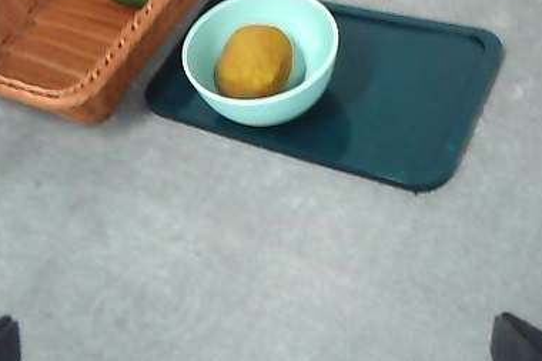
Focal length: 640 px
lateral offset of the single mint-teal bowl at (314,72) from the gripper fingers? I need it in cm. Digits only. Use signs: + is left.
-4.7
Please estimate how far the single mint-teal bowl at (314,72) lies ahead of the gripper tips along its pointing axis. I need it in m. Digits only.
0.399
